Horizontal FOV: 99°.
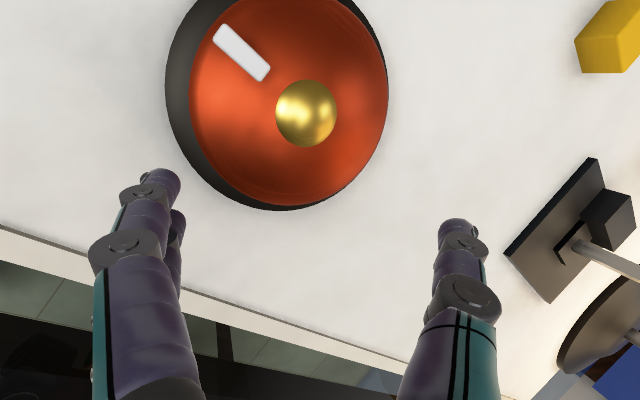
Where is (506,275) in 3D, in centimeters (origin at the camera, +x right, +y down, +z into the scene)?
(21.5, 8.7, 31.6)

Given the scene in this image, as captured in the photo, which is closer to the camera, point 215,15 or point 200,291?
point 215,15

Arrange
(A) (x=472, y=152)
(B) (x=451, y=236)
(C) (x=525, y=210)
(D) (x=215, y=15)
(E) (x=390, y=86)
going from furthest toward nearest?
1. (C) (x=525, y=210)
2. (A) (x=472, y=152)
3. (E) (x=390, y=86)
4. (D) (x=215, y=15)
5. (B) (x=451, y=236)

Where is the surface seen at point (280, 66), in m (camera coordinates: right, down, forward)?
(-0.017, -0.057, 0.116)

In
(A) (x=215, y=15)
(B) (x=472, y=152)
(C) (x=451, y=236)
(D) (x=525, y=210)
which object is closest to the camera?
(C) (x=451, y=236)

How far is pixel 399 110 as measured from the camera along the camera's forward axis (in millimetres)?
178

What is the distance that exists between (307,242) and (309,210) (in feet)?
0.081

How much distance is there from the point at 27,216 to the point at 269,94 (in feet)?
0.411

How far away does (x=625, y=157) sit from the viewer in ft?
1.023

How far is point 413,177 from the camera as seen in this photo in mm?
205

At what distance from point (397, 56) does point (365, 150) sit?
0.063 metres

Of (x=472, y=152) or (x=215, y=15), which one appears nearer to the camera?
(x=215, y=15)

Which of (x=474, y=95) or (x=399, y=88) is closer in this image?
(x=399, y=88)

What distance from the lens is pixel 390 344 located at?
28.2 cm

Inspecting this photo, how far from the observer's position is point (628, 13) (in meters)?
0.191

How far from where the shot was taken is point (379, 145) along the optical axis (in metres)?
0.183

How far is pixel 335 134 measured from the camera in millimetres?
137

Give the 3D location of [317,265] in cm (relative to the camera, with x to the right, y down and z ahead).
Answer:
(-0.2, 4.9, 20.4)

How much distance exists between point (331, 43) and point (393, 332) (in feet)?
0.865

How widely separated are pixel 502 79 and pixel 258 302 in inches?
9.42

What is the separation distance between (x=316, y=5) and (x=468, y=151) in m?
0.161

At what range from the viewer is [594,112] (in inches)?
10.12

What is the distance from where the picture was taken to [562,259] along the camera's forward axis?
32.3 cm
